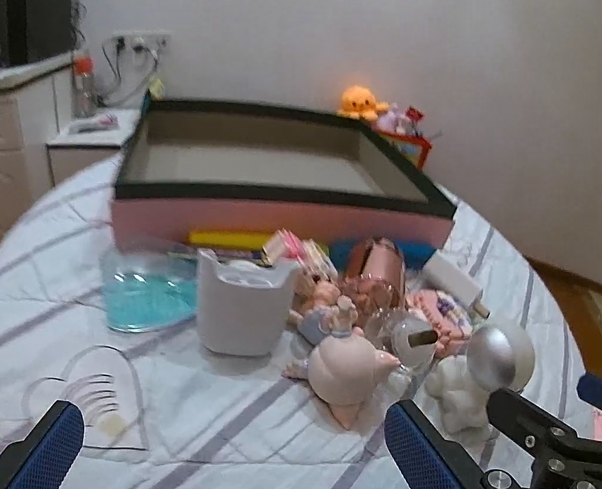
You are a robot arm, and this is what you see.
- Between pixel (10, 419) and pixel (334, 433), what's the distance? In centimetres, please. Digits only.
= 17.0
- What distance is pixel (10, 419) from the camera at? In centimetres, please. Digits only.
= 12.2
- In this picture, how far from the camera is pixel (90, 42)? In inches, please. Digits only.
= 46.9
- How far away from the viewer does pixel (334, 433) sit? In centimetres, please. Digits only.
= 16.9
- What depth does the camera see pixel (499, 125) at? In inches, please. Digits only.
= 57.2
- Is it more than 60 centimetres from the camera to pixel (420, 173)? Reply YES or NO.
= NO
